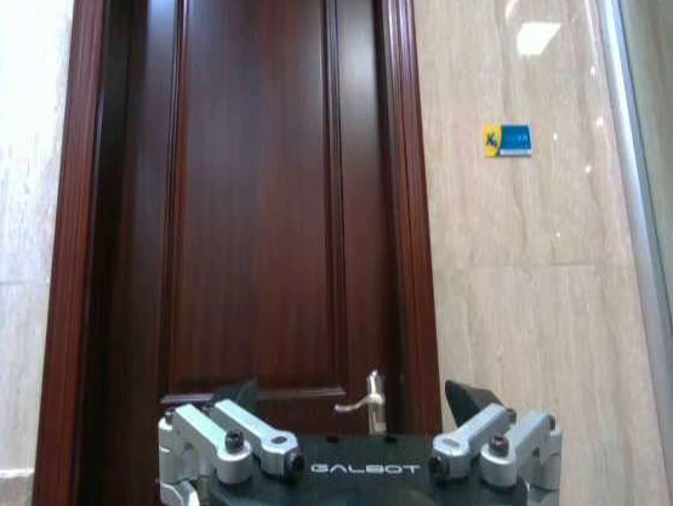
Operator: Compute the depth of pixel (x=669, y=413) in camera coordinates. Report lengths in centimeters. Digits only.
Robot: 84.1
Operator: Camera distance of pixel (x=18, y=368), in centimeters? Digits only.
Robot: 82.5
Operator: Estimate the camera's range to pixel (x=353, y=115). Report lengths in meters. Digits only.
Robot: 1.058
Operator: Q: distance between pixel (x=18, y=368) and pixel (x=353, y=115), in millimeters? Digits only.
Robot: 890
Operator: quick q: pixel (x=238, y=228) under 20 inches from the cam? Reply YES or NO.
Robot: NO.
